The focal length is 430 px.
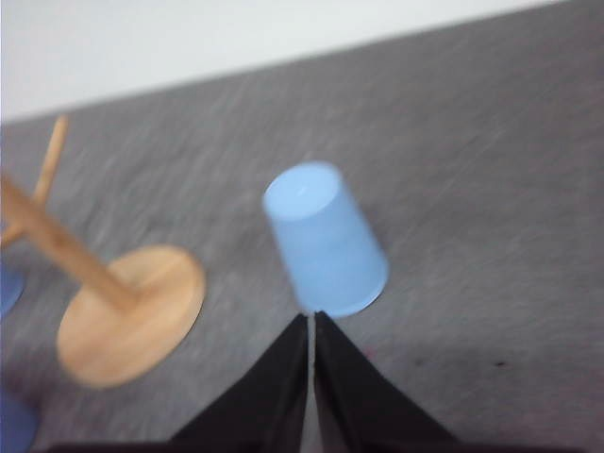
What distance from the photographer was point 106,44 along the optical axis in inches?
30.33

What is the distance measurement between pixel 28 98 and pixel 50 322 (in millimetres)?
658

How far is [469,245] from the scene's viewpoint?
358mm

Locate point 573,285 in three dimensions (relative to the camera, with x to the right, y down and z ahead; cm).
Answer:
(18.9, 4.3, 30.9)

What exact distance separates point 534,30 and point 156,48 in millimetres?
600

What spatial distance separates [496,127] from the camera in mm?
445

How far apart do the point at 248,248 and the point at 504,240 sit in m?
0.238

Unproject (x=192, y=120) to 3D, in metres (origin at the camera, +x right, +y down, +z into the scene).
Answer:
(-0.182, -0.163, 0.666)

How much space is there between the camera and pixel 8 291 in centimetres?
48.2

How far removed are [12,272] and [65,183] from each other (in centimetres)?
18.7

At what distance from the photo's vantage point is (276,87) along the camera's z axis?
25.97 inches

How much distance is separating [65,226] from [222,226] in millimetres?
244

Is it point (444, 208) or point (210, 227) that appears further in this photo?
point (210, 227)

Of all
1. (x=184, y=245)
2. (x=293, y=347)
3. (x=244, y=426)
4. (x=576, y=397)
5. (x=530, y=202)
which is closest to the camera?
(x=244, y=426)

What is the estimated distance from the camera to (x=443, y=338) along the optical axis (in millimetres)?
311

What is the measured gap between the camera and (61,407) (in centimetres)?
37.0

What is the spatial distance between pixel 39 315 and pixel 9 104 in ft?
2.212

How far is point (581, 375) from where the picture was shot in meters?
0.268

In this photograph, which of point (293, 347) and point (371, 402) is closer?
point (371, 402)

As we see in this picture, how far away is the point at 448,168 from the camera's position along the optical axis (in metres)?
0.427

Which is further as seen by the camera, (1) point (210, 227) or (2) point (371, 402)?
(1) point (210, 227)

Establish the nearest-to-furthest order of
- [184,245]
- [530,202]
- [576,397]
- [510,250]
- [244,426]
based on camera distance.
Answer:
1. [244,426]
2. [576,397]
3. [510,250]
4. [530,202]
5. [184,245]

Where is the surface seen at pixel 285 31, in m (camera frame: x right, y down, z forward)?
(-0.040, -0.312, 0.691)
